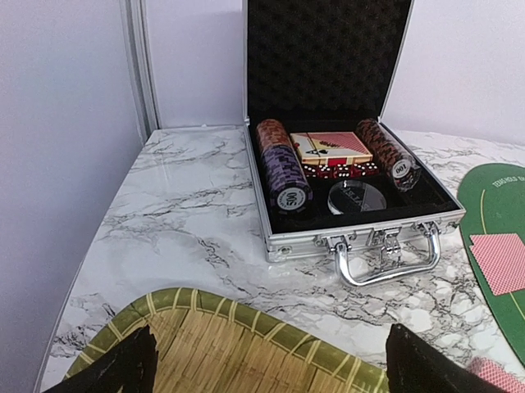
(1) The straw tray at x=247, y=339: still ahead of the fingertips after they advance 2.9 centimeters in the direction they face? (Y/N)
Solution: Y.
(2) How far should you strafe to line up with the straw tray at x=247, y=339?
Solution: Left by 1.3 centimeters.
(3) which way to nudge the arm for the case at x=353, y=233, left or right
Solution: Right.
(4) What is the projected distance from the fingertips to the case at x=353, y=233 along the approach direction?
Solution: 12.1 centimeters.
